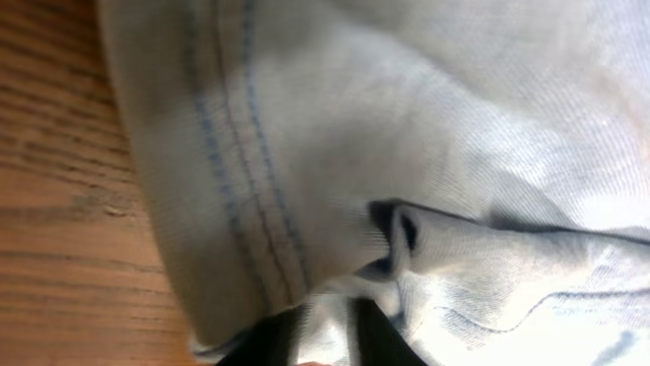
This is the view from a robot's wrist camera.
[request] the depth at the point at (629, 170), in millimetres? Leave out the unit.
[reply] 78
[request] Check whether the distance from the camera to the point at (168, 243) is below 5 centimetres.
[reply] no
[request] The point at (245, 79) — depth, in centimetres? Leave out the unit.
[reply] 5.5
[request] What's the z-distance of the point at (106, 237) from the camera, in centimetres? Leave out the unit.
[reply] 7.2
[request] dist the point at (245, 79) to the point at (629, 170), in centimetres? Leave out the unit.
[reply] 9.0
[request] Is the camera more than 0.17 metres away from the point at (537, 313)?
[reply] no
